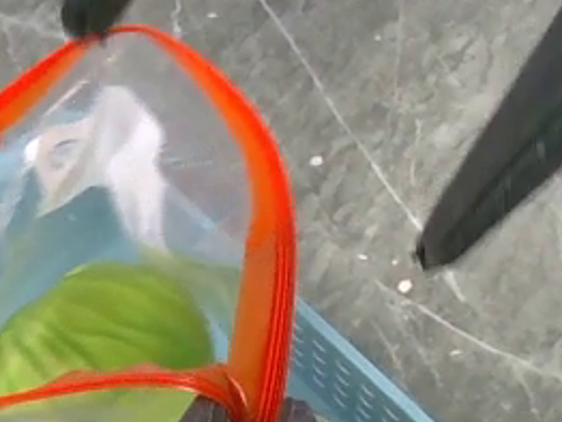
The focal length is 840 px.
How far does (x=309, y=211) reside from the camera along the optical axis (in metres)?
0.485

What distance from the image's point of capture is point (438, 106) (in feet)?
1.683

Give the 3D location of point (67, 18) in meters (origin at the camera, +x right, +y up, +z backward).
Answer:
(-0.032, 0.029, -0.131)

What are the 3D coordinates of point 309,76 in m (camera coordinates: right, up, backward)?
(0.018, 0.082, -0.531)

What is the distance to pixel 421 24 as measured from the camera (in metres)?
0.544

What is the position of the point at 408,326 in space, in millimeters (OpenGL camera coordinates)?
(68, -62, -446)

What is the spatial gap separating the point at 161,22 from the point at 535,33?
23.6 centimetres

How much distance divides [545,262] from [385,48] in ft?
0.562

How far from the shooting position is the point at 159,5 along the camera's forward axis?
56.7 cm

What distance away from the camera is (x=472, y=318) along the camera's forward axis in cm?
44.5

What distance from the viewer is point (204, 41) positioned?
0.550 m

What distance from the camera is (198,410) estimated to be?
0.127m

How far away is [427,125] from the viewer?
1.665 ft

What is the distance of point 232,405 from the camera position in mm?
135

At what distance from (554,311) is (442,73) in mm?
165
